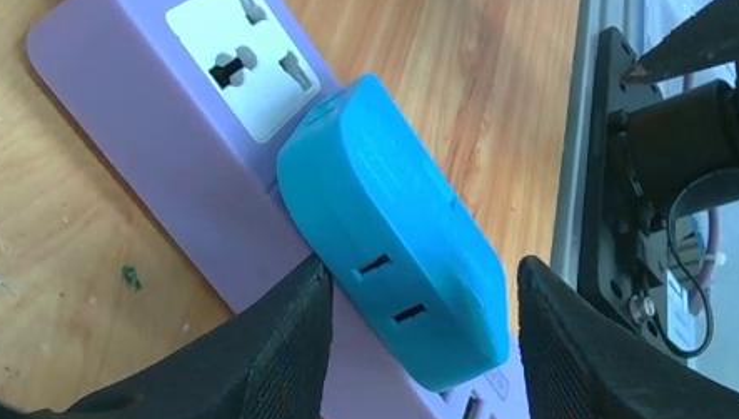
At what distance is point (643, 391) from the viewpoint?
78mm

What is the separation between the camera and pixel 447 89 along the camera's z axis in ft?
0.931

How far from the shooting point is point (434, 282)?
0.139 metres

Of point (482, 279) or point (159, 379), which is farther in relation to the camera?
point (482, 279)

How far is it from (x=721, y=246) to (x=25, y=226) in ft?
1.504

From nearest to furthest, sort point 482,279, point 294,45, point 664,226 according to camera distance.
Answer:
point 482,279 < point 294,45 < point 664,226

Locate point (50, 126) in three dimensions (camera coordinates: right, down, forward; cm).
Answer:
(-6.9, -1.8, 16.2)

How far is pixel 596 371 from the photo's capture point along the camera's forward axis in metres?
0.085

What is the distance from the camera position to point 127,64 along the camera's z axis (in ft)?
0.493

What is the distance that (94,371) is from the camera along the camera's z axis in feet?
0.507

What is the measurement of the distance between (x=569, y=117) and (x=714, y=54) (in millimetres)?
181

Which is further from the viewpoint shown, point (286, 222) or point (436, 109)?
point (436, 109)

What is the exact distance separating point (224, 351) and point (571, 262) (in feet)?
0.819

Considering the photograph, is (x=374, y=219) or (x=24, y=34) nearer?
(x=374, y=219)

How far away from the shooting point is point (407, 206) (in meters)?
0.145

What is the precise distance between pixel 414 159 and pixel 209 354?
0.252ft

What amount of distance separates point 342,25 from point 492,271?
0.117m

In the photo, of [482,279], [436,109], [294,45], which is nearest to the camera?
[482,279]

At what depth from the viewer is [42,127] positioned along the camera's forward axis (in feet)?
0.528

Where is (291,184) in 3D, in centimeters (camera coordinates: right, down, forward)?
(-1.5, -0.5, 14.0)

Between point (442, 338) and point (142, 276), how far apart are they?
71 millimetres

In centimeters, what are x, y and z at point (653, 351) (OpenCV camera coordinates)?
(3.7, 1.8, 9.1)

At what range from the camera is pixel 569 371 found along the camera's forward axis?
0.282 ft
